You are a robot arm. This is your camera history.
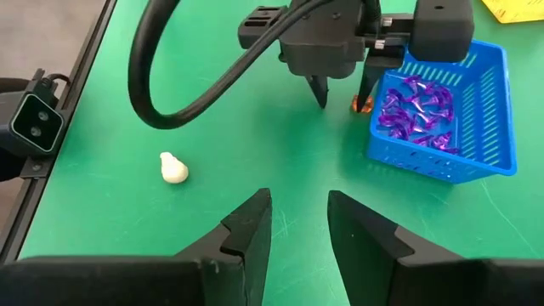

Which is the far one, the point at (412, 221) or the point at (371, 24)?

point at (412, 221)

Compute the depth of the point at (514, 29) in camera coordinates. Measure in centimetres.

38.2

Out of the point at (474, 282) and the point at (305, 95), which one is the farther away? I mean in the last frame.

point at (305, 95)

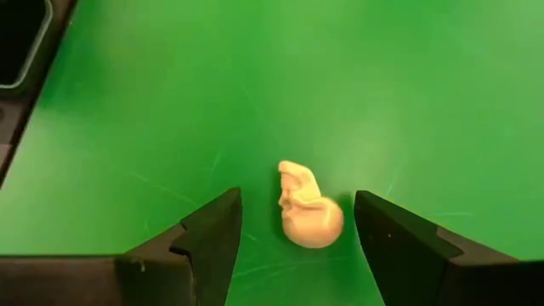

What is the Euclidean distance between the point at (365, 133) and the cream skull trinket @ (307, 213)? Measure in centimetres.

4.7

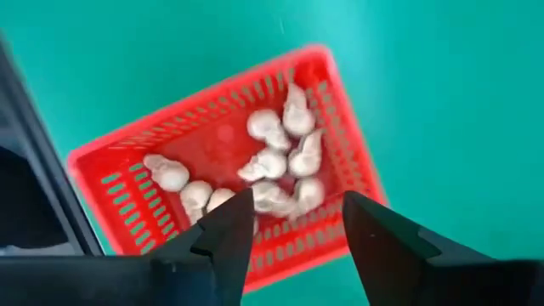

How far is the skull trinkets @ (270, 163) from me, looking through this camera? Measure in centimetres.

16.9

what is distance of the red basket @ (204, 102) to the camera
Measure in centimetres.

13.4

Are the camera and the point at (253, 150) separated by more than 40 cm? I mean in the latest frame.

No.

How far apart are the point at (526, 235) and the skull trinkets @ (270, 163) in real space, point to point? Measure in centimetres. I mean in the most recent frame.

19.1

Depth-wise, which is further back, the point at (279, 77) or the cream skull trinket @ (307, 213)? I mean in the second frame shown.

point at (279, 77)

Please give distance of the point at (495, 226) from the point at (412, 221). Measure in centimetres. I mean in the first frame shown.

7.2

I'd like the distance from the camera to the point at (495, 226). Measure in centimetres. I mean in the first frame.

23.9

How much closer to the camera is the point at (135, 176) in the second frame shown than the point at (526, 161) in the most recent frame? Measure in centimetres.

7.7

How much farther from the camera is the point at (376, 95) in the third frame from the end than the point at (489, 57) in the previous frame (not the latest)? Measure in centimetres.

13.0

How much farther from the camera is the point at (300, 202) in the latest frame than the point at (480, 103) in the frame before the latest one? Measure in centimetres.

4.4

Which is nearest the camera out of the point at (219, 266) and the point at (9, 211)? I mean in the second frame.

point at (219, 266)

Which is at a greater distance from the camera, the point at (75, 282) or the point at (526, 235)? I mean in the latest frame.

point at (526, 235)

